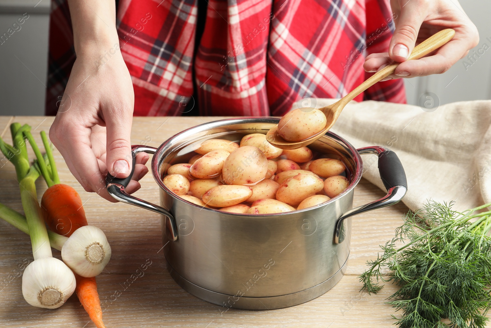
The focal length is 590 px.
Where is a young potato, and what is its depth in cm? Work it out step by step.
Pixel: (227, 195)
Edge pixels: (202, 199), (252, 191)
Apparent size = sqrt((252 - 202)**2 + (199 - 191)**2) = 51 px
Real size ~ 4.9 cm
Distance from the camera = focal length * real size / apparent size = 590 * 4.9 / 51 = 56.7 cm
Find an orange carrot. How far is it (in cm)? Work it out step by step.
Pixel: (63, 209)
Edge pixels: (52, 185), (72, 232)
Apparent size = sqrt((72 - 52)**2 + (232 - 185)**2) = 51 px
Real size ~ 6.0 cm
Distance from the camera = focal length * real size / apparent size = 590 * 6.0 / 51 = 69.4 cm
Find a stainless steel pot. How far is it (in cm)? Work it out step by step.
Pixel: (261, 238)
Edge pixels: (116, 199), (401, 199)
Apparent size = 401 - 116 = 285 px
Real size ~ 27.9 cm
Distance from the camera = focal length * real size / apparent size = 590 * 27.9 / 285 = 57.8 cm
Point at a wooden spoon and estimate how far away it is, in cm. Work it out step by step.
Pixel: (360, 89)
Edge pixels: (275, 146), (453, 30)
Apparent size = sqrt((453 - 275)**2 + (146 - 30)**2) = 212 px
Real size ~ 24.4 cm
Distance from the camera = focal length * real size / apparent size = 590 * 24.4 / 212 = 67.9 cm
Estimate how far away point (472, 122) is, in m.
0.822
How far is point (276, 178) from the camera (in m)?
0.638
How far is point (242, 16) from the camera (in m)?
0.872
